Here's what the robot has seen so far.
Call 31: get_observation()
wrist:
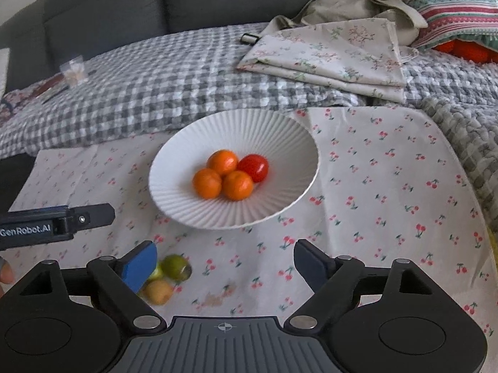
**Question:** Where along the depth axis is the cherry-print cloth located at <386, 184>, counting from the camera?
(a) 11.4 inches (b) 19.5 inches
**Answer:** (a) 11.4 inches

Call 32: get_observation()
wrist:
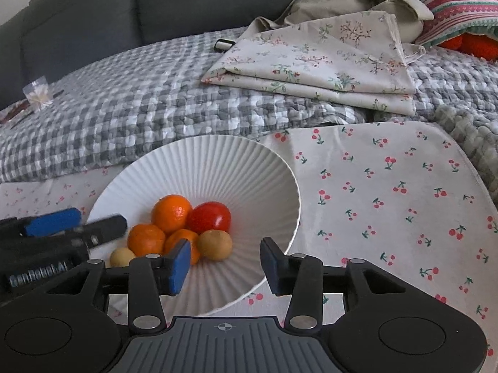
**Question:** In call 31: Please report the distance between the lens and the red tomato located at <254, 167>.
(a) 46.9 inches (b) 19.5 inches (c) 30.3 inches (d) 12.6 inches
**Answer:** (d) 12.6 inches

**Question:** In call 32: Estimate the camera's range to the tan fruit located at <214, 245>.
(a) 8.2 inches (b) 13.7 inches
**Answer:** (a) 8.2 inches

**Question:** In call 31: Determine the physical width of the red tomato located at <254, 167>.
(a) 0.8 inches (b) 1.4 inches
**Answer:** (b) 1.4 inches

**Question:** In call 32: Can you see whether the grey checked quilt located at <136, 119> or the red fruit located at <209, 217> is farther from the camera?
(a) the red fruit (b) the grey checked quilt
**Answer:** (b) the grey checked quilt

